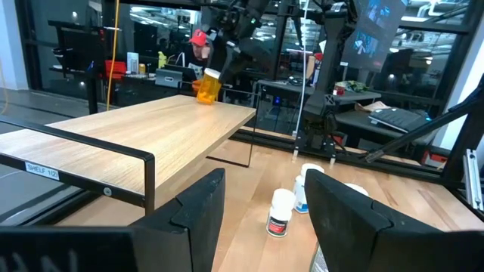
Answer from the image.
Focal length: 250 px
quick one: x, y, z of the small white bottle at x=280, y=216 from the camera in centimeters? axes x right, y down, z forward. 5.4, 11.7, 36.7
